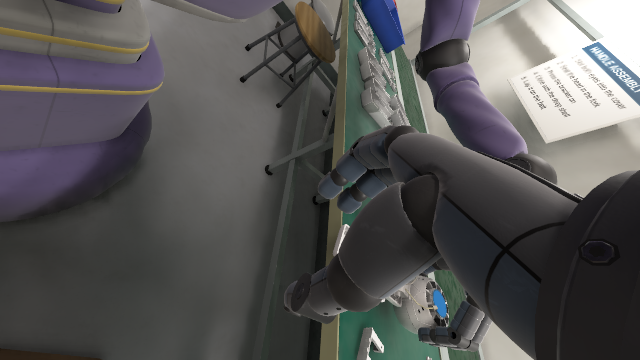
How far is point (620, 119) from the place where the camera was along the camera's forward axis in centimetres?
75.8

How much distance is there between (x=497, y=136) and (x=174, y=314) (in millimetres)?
975

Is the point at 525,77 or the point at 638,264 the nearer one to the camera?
the point at 638,264

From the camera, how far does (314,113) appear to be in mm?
1860

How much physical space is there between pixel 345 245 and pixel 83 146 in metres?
0.738

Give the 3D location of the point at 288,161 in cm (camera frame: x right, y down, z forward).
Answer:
(-15.8, -9.3, 116.2)

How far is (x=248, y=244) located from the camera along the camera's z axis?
41.04 inches

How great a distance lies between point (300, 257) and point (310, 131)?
91.5 cm

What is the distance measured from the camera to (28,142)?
455 mm

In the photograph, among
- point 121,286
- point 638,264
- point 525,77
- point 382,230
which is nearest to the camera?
point 638,264

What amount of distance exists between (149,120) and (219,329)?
75.5 cm

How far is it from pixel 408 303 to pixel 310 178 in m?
1.297

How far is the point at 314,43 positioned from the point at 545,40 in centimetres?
113.1

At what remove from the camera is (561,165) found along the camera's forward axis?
863mm

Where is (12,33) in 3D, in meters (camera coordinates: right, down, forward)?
(-0.380, -0.181, 0.286)

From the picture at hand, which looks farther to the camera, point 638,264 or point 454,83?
point 454,83

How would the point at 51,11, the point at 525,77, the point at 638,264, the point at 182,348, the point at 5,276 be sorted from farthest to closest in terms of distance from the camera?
the point at 525,77, the point at 182,348, the point at 5,276, the point at 51,11, the point at 638,264

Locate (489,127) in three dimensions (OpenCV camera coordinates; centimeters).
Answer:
(24.0, -7.4, 32.8)

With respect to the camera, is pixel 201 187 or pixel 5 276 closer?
pixel 5 276

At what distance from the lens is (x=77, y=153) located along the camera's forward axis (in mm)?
533

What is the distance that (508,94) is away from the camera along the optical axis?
3.676 ft

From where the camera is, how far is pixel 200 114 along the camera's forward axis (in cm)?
104.1

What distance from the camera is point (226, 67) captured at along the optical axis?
1.249 m
